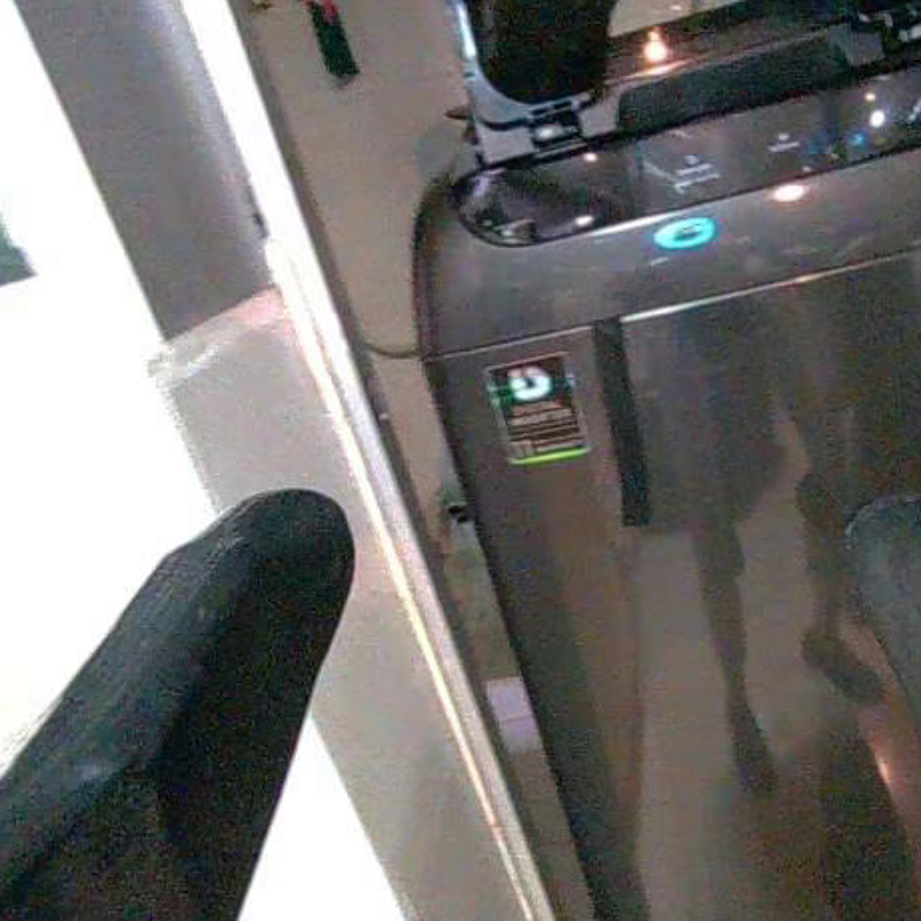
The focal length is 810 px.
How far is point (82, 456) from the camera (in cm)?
27.6
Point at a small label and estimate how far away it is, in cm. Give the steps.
Location: (532, 392)
Edge pixels: (524, 360), (549, 461)
Size in the image = sqrt((549 - 524)**2 + (461 - 360)**2) = 104 px
Real size ~ 5.7 cm
Depth = focal length * real size / size in the image = 810 * 5.7 / 104 = 44.4 cm
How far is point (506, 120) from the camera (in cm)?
72.1
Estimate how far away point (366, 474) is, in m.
0.397
